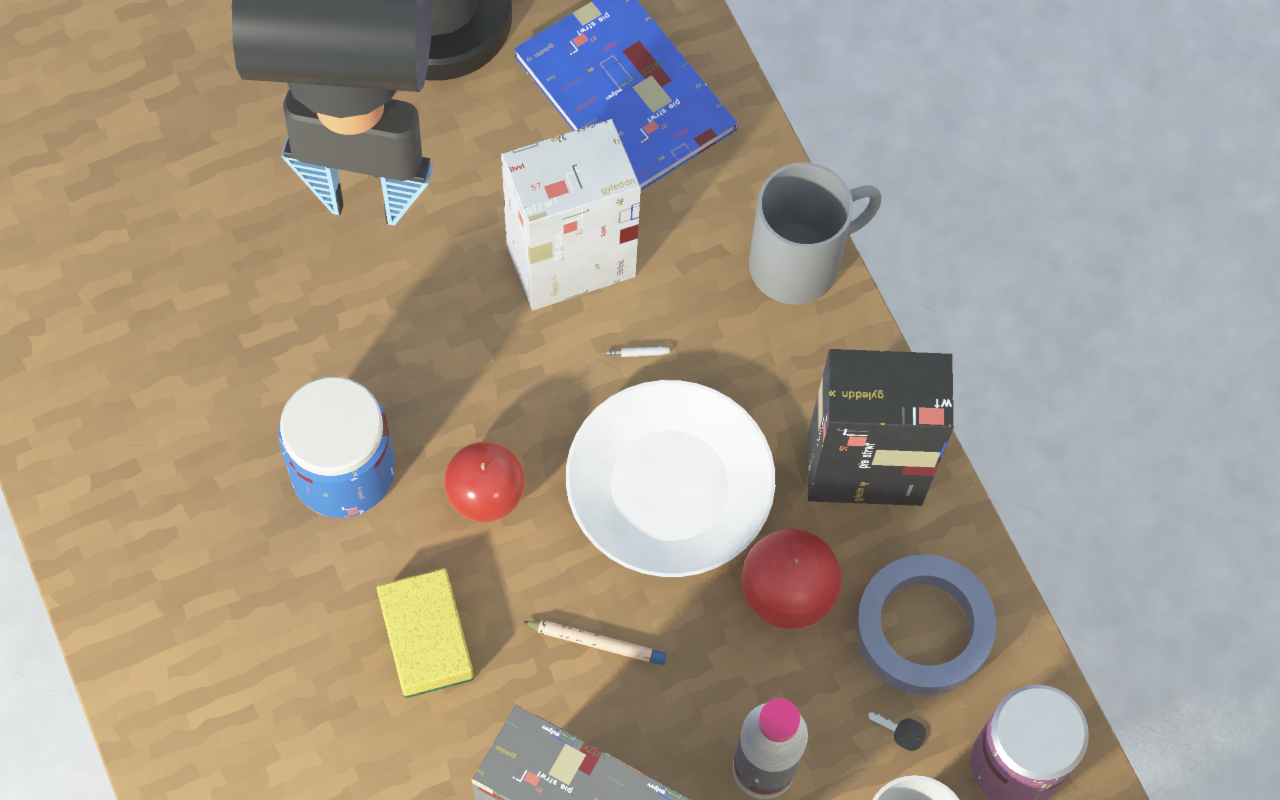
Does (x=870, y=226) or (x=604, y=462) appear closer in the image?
(x=604, y=462)

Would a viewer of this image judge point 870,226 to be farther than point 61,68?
Yes

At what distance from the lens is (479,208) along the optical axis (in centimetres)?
207.7

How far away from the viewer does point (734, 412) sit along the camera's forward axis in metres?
1.988

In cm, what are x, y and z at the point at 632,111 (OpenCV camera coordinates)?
(-0.7, -25.5, 210.1)

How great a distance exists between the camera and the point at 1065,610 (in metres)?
2.666

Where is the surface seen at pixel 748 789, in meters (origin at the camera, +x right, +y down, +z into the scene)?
(0.085, 0.306, 1.873)

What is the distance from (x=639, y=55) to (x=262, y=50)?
2.351ft

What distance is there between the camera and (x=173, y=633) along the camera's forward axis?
1925mm

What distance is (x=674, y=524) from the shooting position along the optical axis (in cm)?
196.7

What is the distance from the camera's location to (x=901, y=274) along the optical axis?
281.7 cm

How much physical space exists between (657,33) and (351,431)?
1.634ft

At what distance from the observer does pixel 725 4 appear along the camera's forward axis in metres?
2.161

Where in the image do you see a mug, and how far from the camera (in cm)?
(804, 218), 206.3 cm

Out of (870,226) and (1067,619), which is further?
(870,226)

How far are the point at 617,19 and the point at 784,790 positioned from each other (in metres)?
0.711

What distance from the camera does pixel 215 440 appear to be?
198.9 centimetres

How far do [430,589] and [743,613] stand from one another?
25.6 cm

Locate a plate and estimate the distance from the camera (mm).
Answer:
(670, 478), 1982 mm
